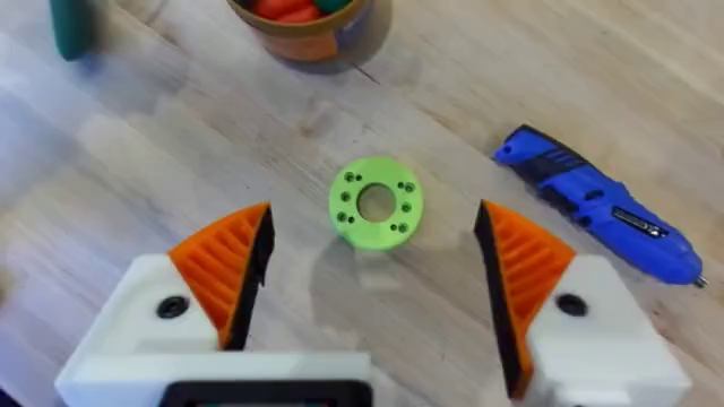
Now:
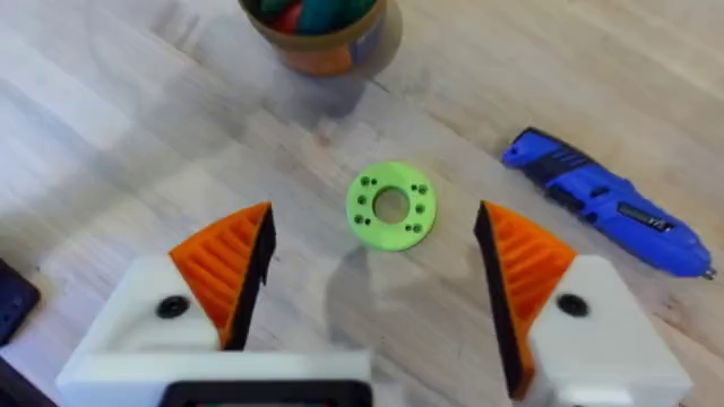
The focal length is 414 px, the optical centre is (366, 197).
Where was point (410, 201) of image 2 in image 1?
[396, 199]
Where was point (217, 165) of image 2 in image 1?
[193, 155]
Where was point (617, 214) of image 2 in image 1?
[611, 218]
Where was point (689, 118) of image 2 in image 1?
[686, 119]
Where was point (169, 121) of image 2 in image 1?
[141, 106]
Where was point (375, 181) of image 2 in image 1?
[359, 177]
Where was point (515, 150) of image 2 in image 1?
[508, 149]
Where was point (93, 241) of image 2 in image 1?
[57, 233]
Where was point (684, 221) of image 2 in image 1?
[677, 228]
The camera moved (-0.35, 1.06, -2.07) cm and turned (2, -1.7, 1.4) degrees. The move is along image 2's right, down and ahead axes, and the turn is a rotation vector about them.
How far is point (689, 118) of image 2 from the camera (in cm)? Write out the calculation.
Match in image 1: (686, 119)
Lens distortion: small
Corrected for the turn = (686, 119) rotated by (-2, 1.7, -1.4) degrees = (702, 124)
Shift in x = 702 - 689 = 13 px
Pixels from centre = 702 - 366 = 336 px
Depth = (focal length × move right - pixels from centre × move ahead) / shift = (414 × (-0.35) - 336 × (-2.07)) / 13 = (-144.9 - (-695.52)) / 13 = 550.62 / 13 = 42.4 cm
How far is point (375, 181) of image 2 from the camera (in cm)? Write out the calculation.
Match in image 1: (359, 177)
Lens distortion: small
Corrected for the turn = (359, 177) rotated by (-2, 1.7, -1.4) degrees = (371, 191)
Shift in y = 191 - 181 = 10 px
Pixels from centre = 191 - 197 = -6 px
Depth = (focal length × move down - pixels from centre × move ahead) / shift = (414 × 1.06 - (-6) × (-2.07)) / 10 = (438.84 - 12.42) / 10 = 426.42 / 10 = 42.6 cm
